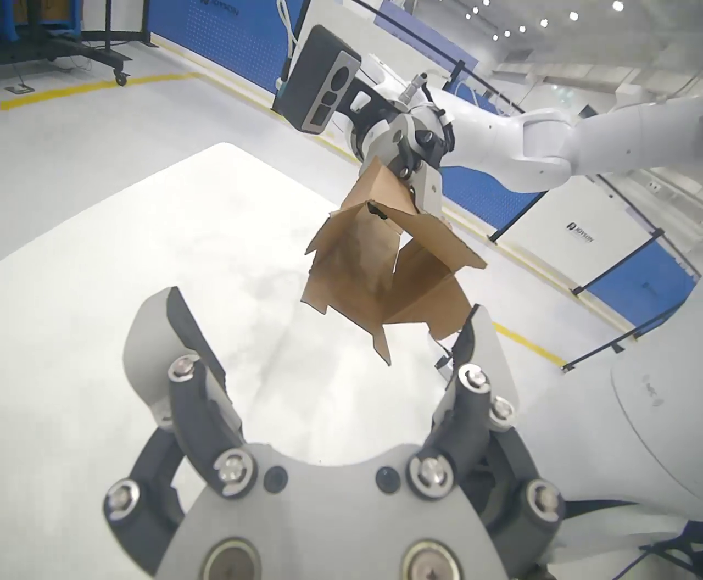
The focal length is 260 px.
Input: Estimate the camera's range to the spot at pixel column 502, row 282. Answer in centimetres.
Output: Approx. 250.1 cm.
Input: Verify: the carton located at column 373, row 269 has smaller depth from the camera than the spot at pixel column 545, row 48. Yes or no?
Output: Yes.
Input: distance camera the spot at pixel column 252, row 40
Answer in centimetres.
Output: Approx. 234.2 cm.
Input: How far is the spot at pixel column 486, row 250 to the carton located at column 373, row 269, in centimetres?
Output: Approx. 308.8 cm.
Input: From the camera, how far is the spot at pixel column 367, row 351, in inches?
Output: Approx. 17.1 in.
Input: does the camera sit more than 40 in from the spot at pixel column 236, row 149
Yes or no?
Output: No.
